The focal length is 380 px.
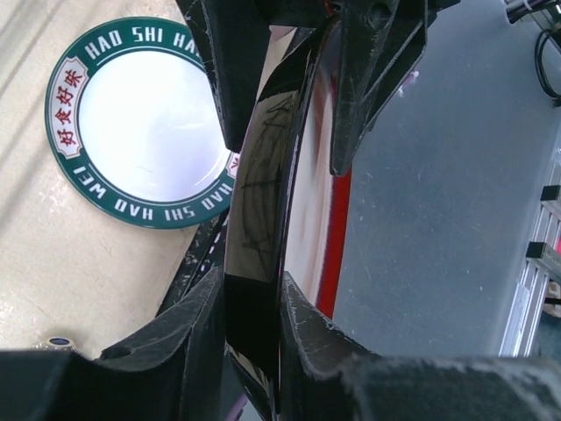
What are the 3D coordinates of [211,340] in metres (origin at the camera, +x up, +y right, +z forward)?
(-0.027, -0.015, 0.079)

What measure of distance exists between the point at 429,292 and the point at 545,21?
578mm

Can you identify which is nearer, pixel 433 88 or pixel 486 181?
pixel 433 88

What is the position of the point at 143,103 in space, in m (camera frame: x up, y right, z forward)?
(0.103, -0.132, 0.361)

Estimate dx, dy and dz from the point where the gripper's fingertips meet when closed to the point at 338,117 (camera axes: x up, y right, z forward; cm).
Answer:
(6.6, 3.7, 2.0)

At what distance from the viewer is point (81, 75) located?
329 millimetres

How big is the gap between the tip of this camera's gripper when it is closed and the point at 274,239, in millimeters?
48

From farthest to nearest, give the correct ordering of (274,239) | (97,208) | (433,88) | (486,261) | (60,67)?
(486,261) > (433,88) > (97,208) > (60,67) > (274,239)

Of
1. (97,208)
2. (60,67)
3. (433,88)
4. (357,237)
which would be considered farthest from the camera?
(433,88)

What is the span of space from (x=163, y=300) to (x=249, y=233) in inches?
11.41

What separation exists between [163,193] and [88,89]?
11.4 cm

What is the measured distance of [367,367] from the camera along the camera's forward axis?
1.28 inches

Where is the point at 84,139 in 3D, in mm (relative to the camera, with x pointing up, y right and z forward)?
(63, -175, 332)

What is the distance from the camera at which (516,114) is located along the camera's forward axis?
0.661m

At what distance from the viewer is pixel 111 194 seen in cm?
33.6

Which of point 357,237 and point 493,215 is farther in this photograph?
point 493,215

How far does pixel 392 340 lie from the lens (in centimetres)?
50.1

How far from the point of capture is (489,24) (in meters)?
0.633

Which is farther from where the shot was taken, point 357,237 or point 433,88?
point 433,88

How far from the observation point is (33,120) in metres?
0.322

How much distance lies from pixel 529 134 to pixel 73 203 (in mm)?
729

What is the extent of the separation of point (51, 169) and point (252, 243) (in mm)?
293

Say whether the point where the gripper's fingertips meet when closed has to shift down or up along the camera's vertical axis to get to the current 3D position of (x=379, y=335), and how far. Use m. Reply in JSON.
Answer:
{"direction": "down", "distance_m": 0.137}

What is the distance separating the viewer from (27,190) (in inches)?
12.48

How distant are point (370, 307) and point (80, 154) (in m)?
0.374

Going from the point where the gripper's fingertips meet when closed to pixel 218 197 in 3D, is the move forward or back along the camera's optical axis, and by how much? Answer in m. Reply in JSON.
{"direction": "forward", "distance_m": 0.236}

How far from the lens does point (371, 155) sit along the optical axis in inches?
19.57
